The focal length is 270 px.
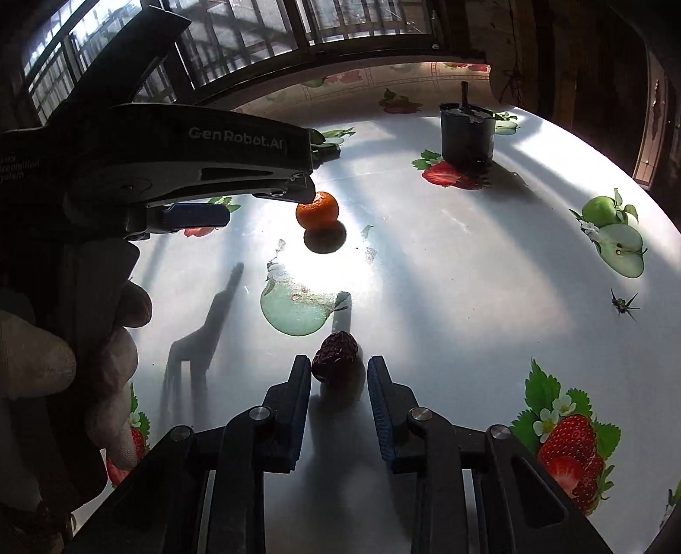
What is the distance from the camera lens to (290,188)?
0.418 feet

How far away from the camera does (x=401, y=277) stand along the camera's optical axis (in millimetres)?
158

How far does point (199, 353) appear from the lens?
0.15 meters

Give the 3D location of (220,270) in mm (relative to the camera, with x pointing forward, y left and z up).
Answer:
(199, 97, 6)

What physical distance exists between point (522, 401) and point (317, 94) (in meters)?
0.53

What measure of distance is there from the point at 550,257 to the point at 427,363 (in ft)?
0.40

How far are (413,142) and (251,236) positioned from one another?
22.3cm

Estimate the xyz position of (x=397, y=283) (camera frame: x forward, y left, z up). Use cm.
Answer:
(15.6, -3.4, -0.3)

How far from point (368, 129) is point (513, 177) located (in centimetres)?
21.4

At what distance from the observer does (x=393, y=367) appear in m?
0.12

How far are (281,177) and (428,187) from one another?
16.1 cm

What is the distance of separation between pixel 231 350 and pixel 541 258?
8.36 inches

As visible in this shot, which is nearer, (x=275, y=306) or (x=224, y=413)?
(x=224, y=413)

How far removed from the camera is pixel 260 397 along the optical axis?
12.5cm

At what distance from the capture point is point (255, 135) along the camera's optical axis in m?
0.08

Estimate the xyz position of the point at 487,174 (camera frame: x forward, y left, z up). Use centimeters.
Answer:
(21.8, -14.4, 10.2)

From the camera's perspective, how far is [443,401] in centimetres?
10.6

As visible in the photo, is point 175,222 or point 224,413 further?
point 175,222

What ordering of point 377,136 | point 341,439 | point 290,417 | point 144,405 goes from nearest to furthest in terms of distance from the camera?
point 290,417 → point 341,439 → point 144,405 → point 377,136

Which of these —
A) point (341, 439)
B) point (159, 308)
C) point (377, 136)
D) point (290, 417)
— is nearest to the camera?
point (290, 417)

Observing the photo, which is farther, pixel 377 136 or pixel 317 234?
pixel 377 136

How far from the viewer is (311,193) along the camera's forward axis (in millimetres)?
143

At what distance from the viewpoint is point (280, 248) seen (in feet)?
0.66
